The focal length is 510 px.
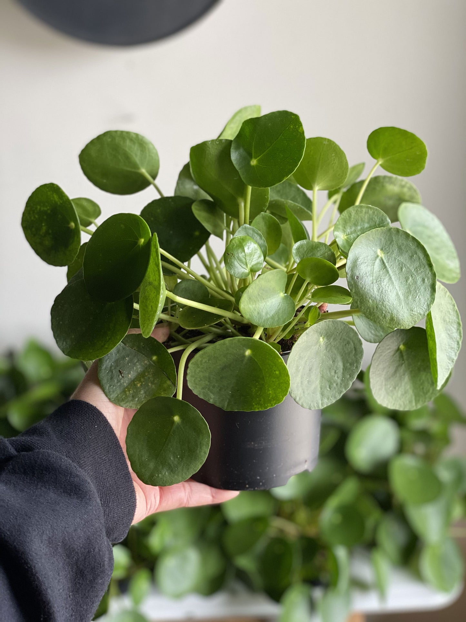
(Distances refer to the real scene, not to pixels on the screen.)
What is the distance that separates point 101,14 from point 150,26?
0.34 feet

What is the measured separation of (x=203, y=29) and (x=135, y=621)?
128cm

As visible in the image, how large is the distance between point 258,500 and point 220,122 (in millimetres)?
878

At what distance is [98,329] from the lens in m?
0.46

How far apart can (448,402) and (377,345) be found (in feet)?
2.90

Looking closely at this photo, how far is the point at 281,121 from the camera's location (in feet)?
1.55

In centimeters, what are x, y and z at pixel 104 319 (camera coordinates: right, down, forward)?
(-11, 1, 46)

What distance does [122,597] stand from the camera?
4.01 feet

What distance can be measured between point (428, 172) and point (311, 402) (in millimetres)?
916

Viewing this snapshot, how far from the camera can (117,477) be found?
56cm

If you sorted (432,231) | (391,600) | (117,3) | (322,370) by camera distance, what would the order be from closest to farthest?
(322,370) < (432,231) < (117,3) < (391,600)

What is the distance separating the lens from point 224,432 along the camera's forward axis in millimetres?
546

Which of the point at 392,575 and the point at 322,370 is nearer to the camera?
the point at 322,370

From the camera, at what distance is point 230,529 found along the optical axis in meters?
1.18

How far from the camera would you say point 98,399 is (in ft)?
1.94

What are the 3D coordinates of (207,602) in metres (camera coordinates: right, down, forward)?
(-0.06, 0.73, 1.29)

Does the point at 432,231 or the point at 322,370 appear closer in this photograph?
the point at 322,370

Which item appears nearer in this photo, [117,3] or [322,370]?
[322,370]

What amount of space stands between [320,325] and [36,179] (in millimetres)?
953

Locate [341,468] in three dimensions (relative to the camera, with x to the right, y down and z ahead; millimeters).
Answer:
(270, 390, 1278)

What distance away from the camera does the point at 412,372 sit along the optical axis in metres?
0.50

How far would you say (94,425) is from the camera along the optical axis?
0.57 m

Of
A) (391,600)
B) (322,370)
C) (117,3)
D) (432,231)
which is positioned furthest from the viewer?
(391,600)
